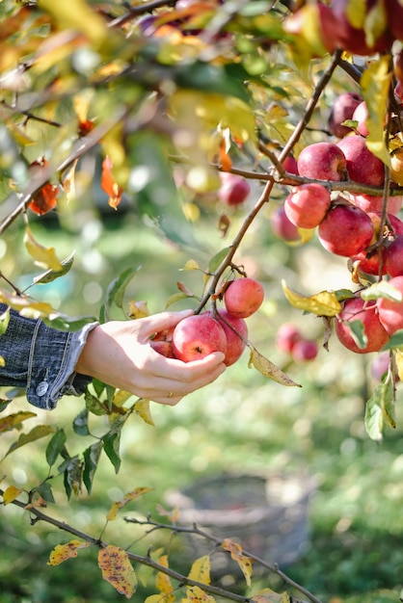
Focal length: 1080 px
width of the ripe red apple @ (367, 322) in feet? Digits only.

0.2

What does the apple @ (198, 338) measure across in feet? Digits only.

0.2

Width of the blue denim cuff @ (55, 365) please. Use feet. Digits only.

0.3

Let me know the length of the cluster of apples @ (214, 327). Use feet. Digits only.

0.5

